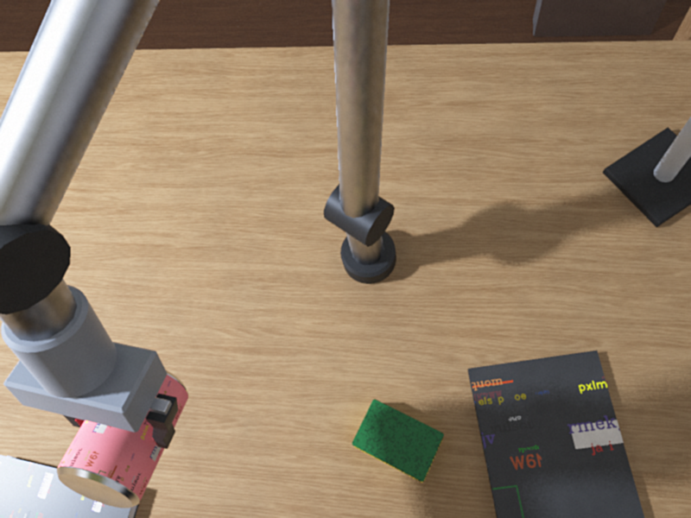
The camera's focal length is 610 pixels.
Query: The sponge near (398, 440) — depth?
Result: It's roughly 73.6 cm from the lens.
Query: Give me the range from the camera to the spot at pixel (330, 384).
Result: About 80.3 cm from the camera.
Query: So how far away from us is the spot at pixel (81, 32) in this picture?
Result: It's about 29.9 cm away.
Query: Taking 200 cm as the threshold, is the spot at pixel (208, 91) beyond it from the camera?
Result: no
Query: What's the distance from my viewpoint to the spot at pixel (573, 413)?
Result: Roughly 74.3 cm.
